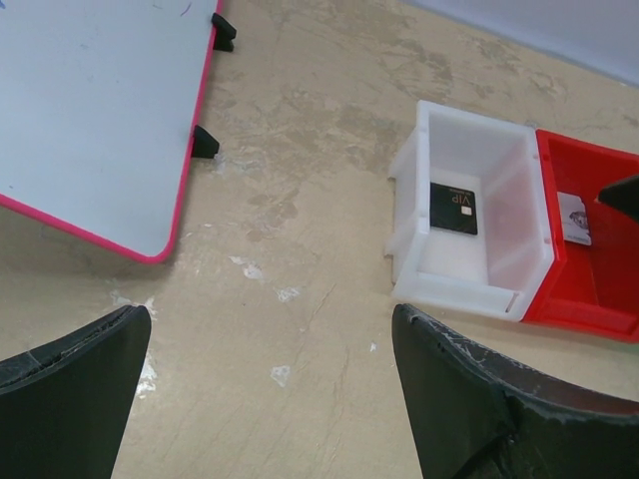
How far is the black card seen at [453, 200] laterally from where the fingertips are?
right by 17.9 cm

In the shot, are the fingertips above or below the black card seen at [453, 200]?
below

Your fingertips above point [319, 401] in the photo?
yes

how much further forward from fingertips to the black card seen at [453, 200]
25.5 cm

